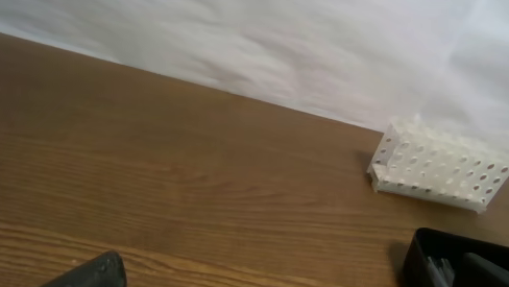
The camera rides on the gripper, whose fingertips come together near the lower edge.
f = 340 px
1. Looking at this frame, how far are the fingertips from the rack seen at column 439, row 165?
17 in.
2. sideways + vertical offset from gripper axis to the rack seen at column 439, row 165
Right: 8 in; down: 6 in.
